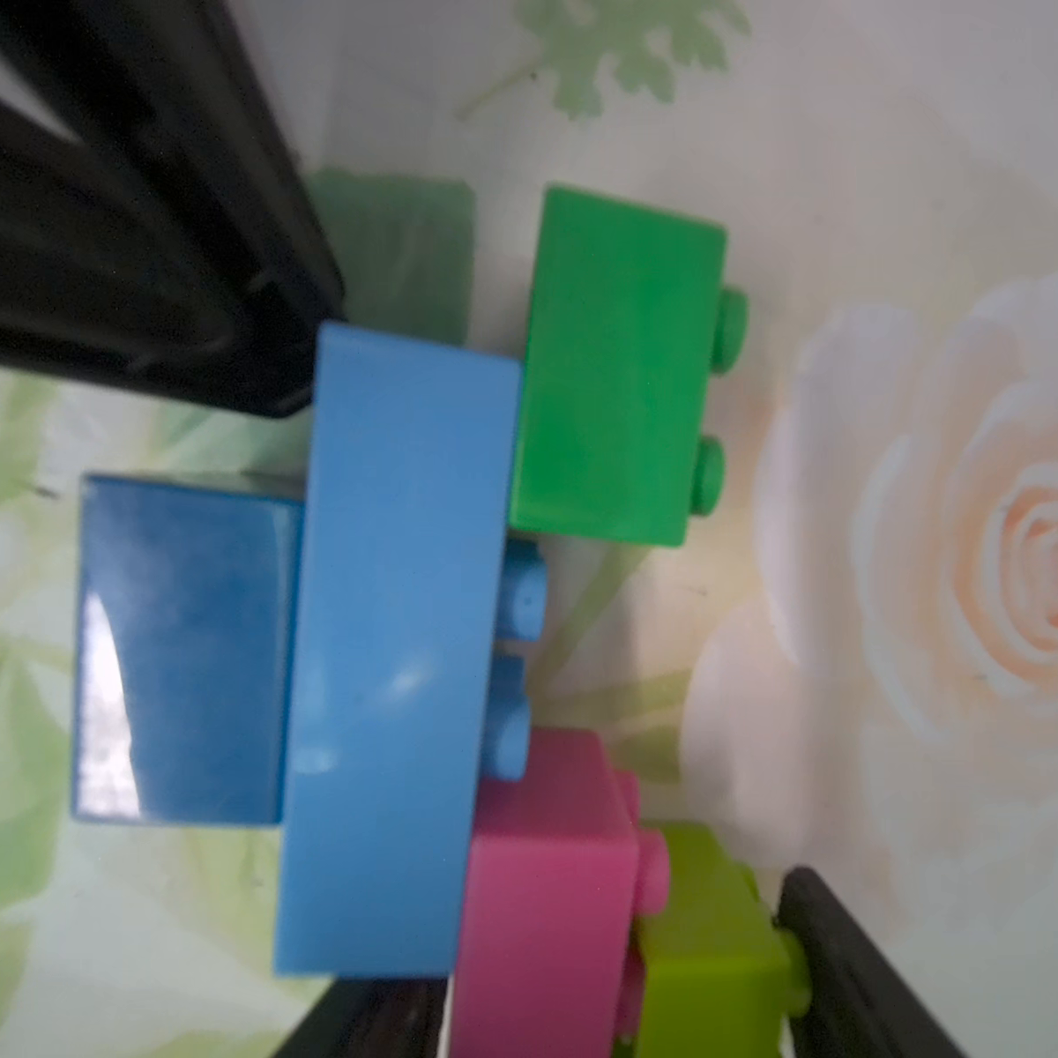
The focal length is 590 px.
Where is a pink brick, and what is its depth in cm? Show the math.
Position in the image: (545, 905)
Edge pixels: (465, 888), (639, 909)
Apparent size = √((639 − 465)² + (909 − 888)²) = 175 px
True size ≈ 2.2 cm
Depth = focal length × true size / apparent size = 590 × 2.2 / 175 = 7.4 cm
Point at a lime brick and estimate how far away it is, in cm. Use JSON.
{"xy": [709, 953], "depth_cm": 7.9}
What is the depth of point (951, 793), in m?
0.121
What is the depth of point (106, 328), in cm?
6.7
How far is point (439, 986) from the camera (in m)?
0.080
